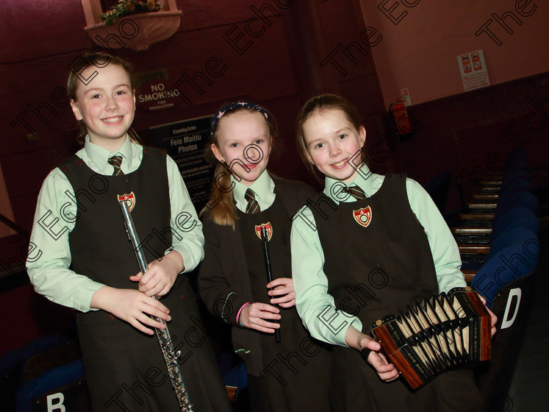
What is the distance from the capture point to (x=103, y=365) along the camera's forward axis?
52.0 inches

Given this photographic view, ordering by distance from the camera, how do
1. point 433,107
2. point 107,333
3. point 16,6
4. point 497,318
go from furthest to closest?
point 433,107 → point 16,6 → point 497,318 → point 107,333

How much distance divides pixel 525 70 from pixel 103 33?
4633mm

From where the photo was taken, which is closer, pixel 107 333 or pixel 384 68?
pixel 107 333

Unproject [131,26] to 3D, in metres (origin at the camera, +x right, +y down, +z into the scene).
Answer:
(-1.43, -1.78, 4.89)

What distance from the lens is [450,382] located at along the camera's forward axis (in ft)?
4.21

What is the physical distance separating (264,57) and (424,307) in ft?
16.0

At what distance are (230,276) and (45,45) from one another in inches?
172

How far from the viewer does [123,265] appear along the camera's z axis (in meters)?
1.36

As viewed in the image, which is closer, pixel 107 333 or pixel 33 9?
pixel 107 333

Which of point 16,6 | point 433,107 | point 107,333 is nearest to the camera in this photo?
point 107,333

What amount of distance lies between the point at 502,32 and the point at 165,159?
17.7 ft

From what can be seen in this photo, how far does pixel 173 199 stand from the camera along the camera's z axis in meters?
1.51

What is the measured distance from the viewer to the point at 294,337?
1.54m

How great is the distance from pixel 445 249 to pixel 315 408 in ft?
2.08

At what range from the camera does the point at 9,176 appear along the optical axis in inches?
188

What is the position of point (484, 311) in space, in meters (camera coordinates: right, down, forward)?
(0.49, 0.25, 1.16)

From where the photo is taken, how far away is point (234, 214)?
1.63 m

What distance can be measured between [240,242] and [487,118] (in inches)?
196

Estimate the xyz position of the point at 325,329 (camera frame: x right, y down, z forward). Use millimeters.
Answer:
(134, 321, 1285)

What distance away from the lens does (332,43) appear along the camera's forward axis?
18.9ft

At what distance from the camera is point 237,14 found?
555 centimetres

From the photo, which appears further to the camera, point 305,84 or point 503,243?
point 305,84
